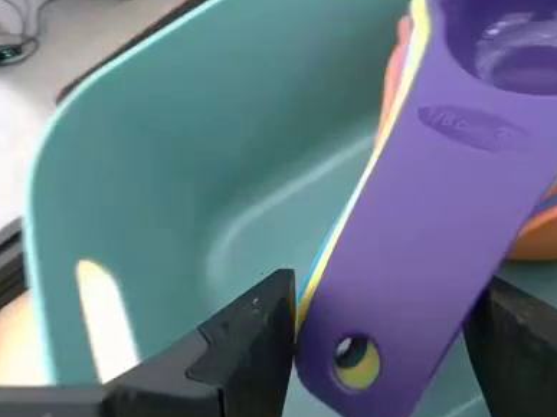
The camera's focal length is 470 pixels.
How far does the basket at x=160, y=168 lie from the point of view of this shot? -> Estimated at 19.7 cm.
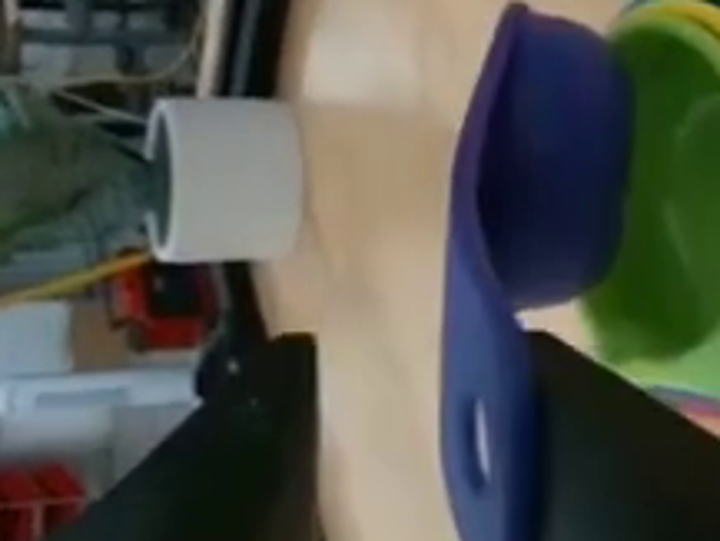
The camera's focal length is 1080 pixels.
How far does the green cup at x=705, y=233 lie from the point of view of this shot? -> Estimated at 18.9 cm.
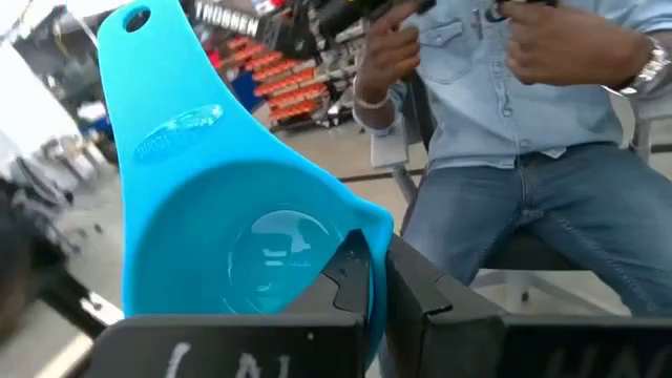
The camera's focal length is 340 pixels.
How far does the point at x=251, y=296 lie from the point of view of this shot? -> Estimated at 13.5 cm.
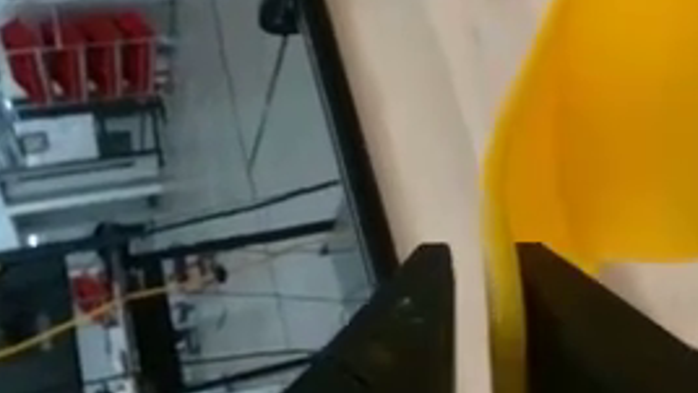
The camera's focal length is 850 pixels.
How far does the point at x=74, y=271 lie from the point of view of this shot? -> Estimated at 284.4 cm.
